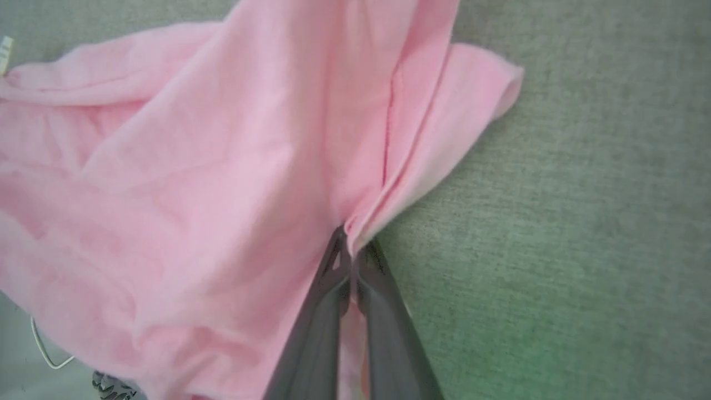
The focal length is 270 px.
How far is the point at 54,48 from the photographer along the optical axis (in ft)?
0.579

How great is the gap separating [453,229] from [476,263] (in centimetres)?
1.4

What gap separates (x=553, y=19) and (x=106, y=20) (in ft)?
0.756

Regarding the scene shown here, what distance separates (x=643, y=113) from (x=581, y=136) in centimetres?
2.0

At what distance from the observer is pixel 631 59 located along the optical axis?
84 millimetres

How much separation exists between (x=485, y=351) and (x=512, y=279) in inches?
1.08

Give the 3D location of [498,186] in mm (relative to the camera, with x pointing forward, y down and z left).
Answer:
(94, -4, -50)

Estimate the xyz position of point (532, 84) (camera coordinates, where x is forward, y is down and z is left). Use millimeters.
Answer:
(91, -39, -61)

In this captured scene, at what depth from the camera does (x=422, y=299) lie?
10.1 cm

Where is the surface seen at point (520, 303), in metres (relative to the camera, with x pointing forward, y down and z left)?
(0.091, 0.035, -0.056)

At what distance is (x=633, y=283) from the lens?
0.082 meters

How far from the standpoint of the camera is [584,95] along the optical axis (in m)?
0.087

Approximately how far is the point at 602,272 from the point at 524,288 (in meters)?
0.024

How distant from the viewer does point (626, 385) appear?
8.1 centimetres

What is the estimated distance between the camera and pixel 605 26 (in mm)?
86

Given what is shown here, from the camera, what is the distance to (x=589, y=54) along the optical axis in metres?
0.087

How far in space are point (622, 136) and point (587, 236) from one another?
1.33 inches

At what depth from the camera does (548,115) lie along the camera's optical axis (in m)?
0.090
